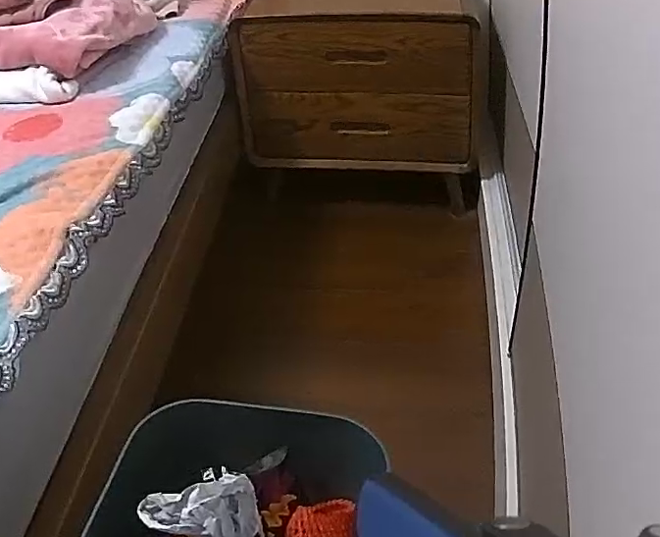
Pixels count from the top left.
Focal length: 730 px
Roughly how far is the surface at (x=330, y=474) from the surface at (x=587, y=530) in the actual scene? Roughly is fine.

0.24 meters.

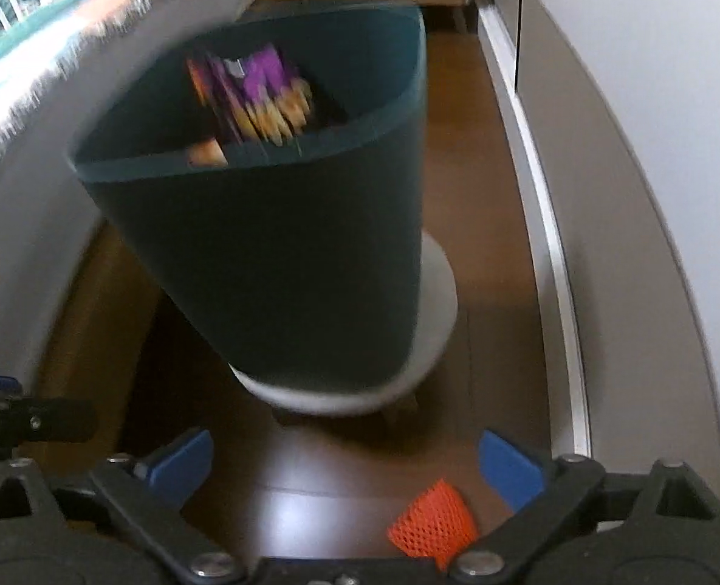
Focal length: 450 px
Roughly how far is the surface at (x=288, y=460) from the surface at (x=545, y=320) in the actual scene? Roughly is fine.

0.41 meters.

